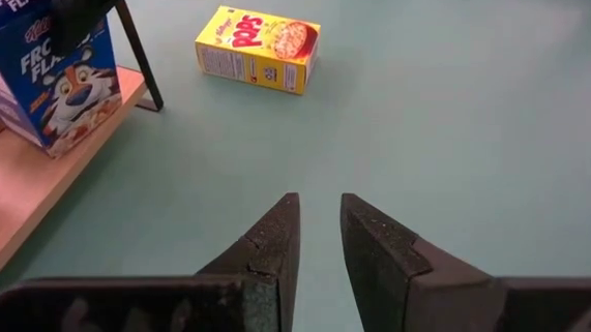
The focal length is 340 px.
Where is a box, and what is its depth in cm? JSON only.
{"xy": [257, 47], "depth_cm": 34.5}
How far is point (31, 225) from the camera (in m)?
0.23
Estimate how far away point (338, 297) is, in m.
0.25
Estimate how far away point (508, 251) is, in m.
0.27
